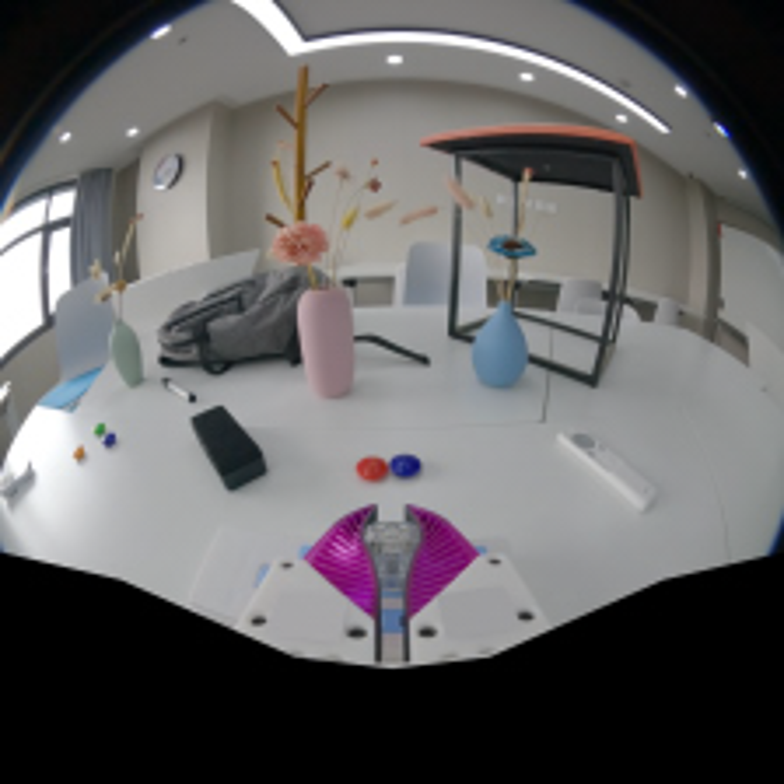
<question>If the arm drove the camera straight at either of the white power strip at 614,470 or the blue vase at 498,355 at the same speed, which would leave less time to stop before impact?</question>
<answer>the white power strip</answer>
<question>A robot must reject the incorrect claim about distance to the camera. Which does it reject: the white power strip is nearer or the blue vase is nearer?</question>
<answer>the blue vase is nearer</answer>
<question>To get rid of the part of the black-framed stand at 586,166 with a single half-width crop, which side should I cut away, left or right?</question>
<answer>right</answer>
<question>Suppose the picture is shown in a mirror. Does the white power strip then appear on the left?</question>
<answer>yes</answer>
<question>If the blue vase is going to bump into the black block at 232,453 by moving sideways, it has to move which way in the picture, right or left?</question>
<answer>left</answer>
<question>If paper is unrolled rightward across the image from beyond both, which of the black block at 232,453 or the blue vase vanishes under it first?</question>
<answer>the black block</answer>
